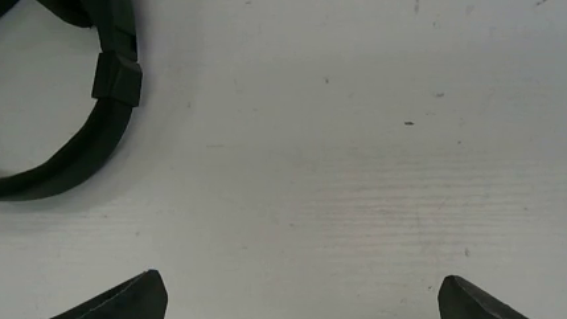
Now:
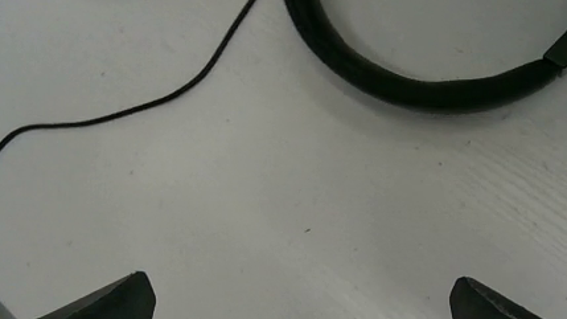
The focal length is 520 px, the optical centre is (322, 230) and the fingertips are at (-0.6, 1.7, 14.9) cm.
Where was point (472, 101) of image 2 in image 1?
[79, 155]
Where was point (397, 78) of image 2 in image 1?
[23, 173]
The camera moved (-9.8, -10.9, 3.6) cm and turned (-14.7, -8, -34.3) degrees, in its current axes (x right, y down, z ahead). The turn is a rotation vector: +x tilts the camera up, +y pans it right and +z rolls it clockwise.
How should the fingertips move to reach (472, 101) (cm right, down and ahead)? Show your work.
In image 1: (79, 155)
Lens distortion: small
Corrected for the turn = (79, 155) rotated by (14.7, 8, 34.3) degrees = (266, -89)
Disparity in x = 266 - 472 = -206 px
Pixels from centre = 266 - 322 = -56 px
Depth = (focal length * move right - pixels from centre * move ahead) / disparity = (520 * (-9.8) - (-56) * 3.6) / (-206) = (-5096 - (-201.6)) / (-206) = -4894.4 / (-206) = 23.8 cm
Right of the camera = (x - centre x) * depth / focal length = (472 - 322) * 23.8 / 520 = 6.9 cm
Down from the camera = (y - centre y) * depth / focal length = (101 - 230) * 23.8 / 520 = -5.9 cm
Offset = (right, down, depth) - fingertips = (6.9, -5.9, 23.8) - (-0.6, 1.7, 14.9) = (7.5, -7.6, 8.9) cm
Would closing now pinch that exact spot? no
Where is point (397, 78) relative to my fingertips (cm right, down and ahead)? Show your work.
In image 1: (23, 173)
Lens distortion: small
Corrected for the turn = (23, 173) rotated by (14.7, 8, 34.3) degrees = (209, -103)
Disparity in x = 209 - 397 = -188 px
Pixels from centre = 209 - 322 = -113 px
Depth = (focal length * move right - pixels from centre * move ahead) / disparity = (520 * (-9.8) - (-113) * 3.6) / (-188) = (-5096 - (-406.8)) / (-188) = -4689.2 / (-188) = 24.9 cm
Right of the camera = (x - centre x) * depth / focal length = (397 - 322) * 24.9 / 520 = 3.6 cm
Down from the camera = (y - centre y) * depth / focal length = (78 - 230) * 24.9 / 520 = -7.3 cm
Offset = (right, down, depth) - fingertips = (3.6, -7.3, 24.9) - (-0.6, 1.7, 14.9) = (4.2, -9.0, 10.0) cm
Would closing now pinch that exact spot? no
